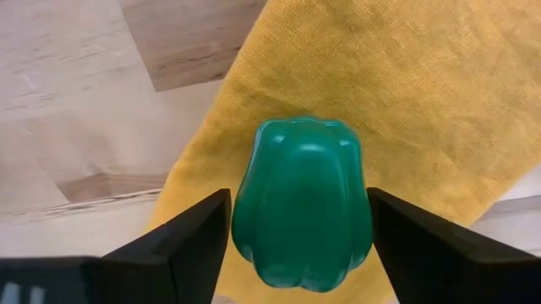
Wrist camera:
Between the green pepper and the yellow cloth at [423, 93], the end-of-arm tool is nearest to the green pepper.
